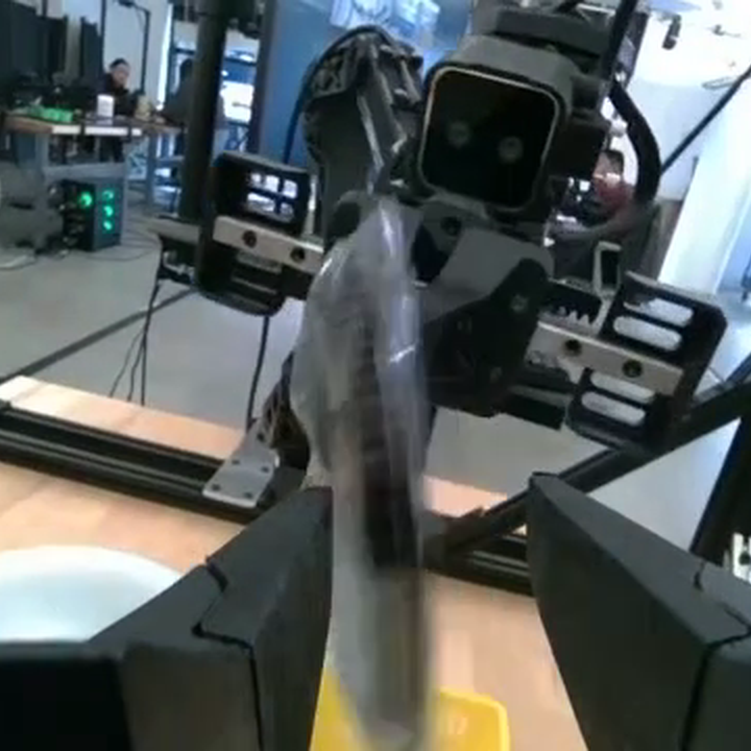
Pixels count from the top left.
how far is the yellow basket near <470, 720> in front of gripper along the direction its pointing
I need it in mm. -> 203 mm.
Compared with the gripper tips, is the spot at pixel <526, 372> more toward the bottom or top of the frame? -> Top.
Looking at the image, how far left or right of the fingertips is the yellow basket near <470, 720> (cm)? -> Right: 5.2 cm.
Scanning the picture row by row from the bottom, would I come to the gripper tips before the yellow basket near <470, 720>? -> No.
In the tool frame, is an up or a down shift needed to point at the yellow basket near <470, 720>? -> Down.
